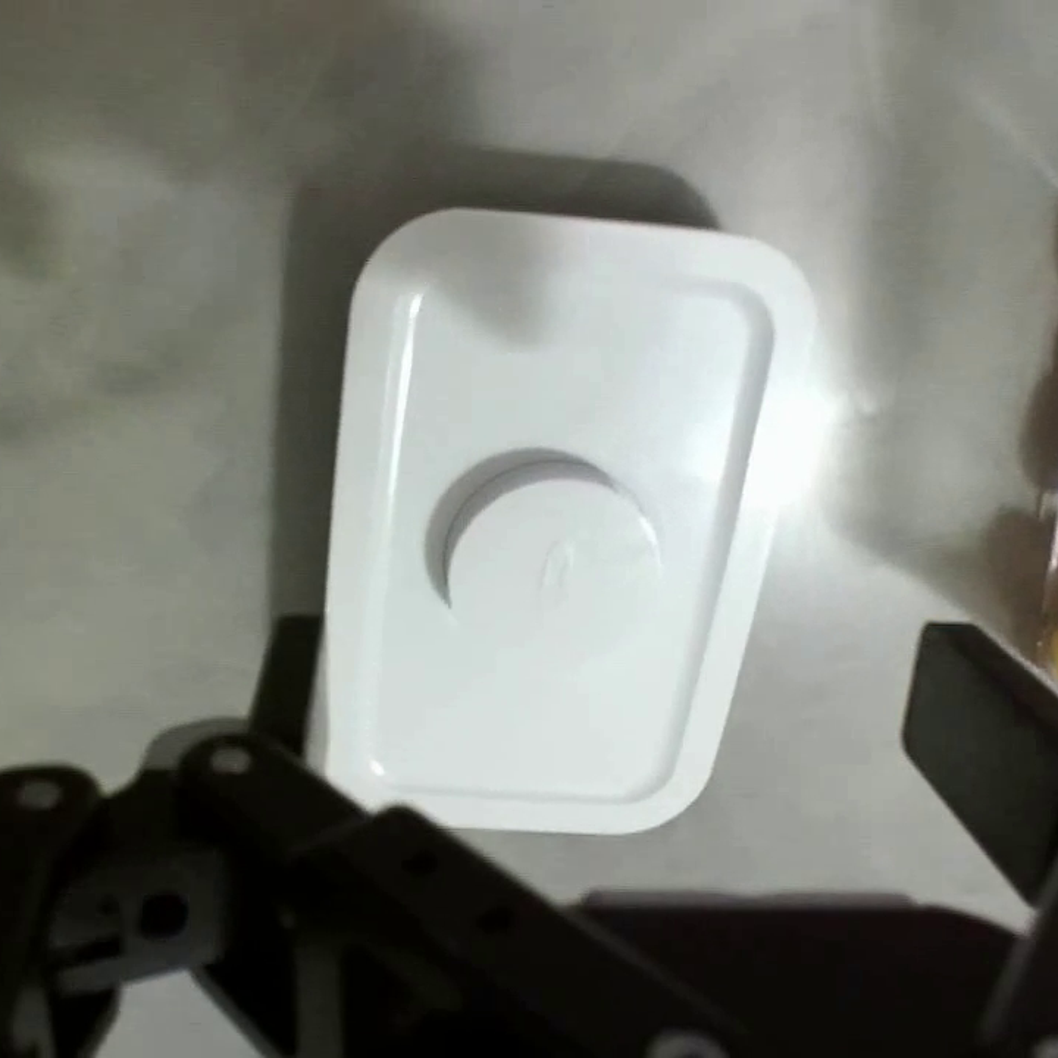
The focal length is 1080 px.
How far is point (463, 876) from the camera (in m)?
0.089
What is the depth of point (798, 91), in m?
0.248
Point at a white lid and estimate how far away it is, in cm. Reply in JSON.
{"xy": [578, 350], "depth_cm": 24.4}
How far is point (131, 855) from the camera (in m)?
0.108
